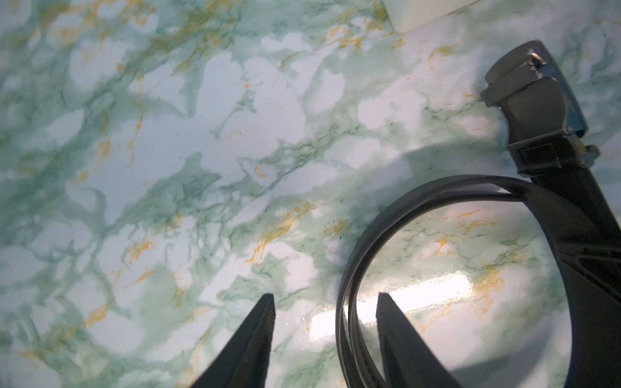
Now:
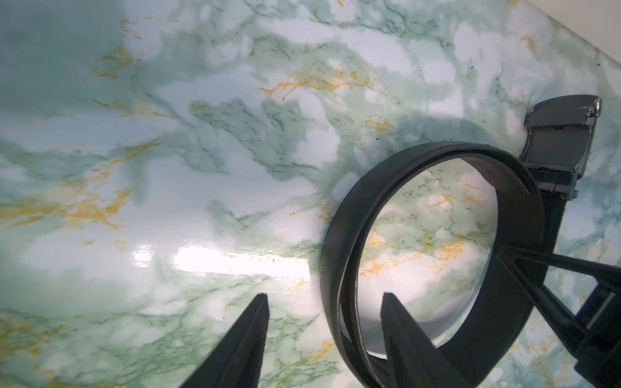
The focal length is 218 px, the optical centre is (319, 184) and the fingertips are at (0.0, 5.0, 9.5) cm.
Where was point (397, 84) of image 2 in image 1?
[332, 189]
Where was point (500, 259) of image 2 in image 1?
[566, 264]
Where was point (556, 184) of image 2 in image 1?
[559, 157]
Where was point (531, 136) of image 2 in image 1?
[506, 109]
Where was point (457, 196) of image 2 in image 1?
[455, 232]
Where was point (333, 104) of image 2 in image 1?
[294, 238]
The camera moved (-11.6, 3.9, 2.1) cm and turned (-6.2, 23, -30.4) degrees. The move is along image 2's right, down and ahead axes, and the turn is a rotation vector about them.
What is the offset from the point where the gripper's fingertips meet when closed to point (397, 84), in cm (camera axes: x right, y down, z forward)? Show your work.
In image 1: (332, 189)
Lens distortion: small
Without the rotation = (332, 189) rotated by (6.2, -23, 30.4) degrees = (247, 148)
Disparity in x = 247 - 397 = -150 px
Pixels from centre = 247 - 319 = -72 px
Depth = (focal length · move right - pixels from centre · move ahead) / disparity = (218 · (-11.6) - (-72) · 2.1) / (-150) = (-2528.8 - (-151.2)) / (-150) = -2377.6 / (-150) = 15.9 cm
Right of the camera ≈ 5.7 cm
Down from the camera ≈ -6.8 cm
From the fingertips = (right, down, depth) - fingertips = (5.7, -6.8, 15.9) - (0.0, 5.0, 9.5) = (5.7, -11.8, 6.4) cm
If I closed now, would that point be between the fingertips? no
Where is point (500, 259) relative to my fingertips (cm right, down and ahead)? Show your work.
In image 1: (566, 264)
Lens distortion: small
Without the rotation = (566, 264) rotated by (6.2, -23, 30.4) degrees = (376, 287)
Disparity in x = 376 - 500 = -124 px
Pixels from centre = 376 - 319 = 57 px
Depth = (focal length · move right - pixels from centre · move ahead) / disparity = (218 · (-11.6) - 57 · 2.1) / (-124) = (-2528.8 - 119.7) / (-124) = -2648.5 / (-124) = 21.4 cm
Right of the camera ≈ 17.7 cm
Down from the camera ≈ 7.0 cm
From the fingertips = (right, down, depth) - fingertips = (17.7, 7.0, 21.4) - (0.0, 5.0, 9.5) = (17.7, 2.0, 11.9) cm
If I closed now, would that point be between the fingertips? no
